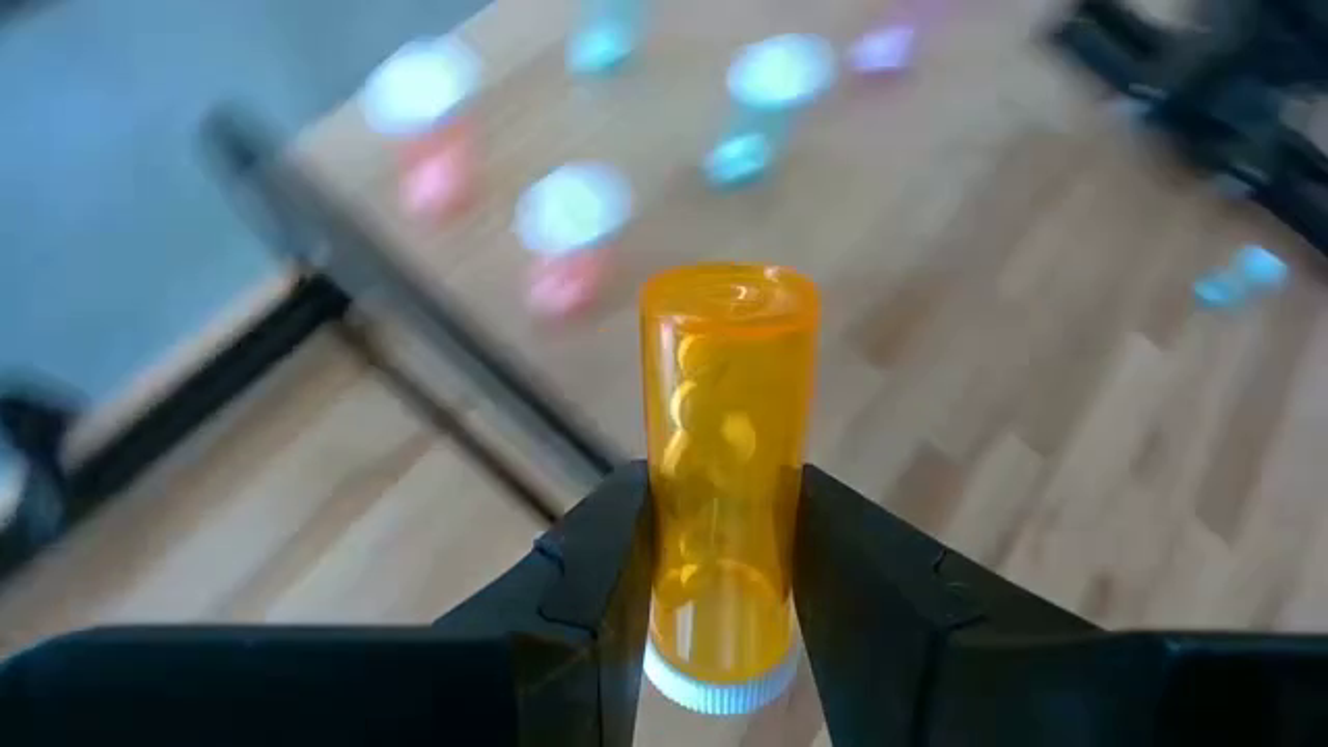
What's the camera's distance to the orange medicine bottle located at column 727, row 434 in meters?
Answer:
0.086 metres.
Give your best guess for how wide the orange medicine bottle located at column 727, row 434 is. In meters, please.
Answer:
0.021 metres.
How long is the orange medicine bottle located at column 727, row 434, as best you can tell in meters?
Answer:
0.060 metres.
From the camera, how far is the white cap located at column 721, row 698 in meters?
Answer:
0.097 metres.
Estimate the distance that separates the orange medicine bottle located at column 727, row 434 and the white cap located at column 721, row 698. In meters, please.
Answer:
0.041 metres.
